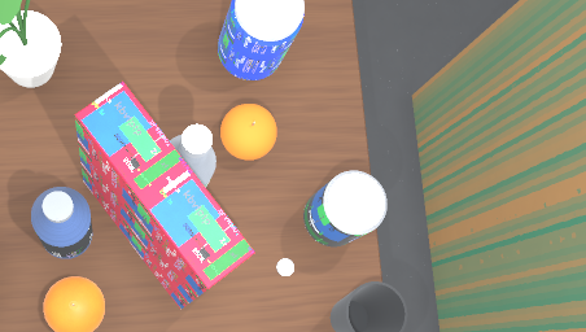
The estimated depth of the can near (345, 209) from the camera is 0.973 m.
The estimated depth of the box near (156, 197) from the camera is 0.750 m.
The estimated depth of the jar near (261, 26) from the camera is 0.962 m.
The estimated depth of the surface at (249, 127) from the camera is 1.020 m.
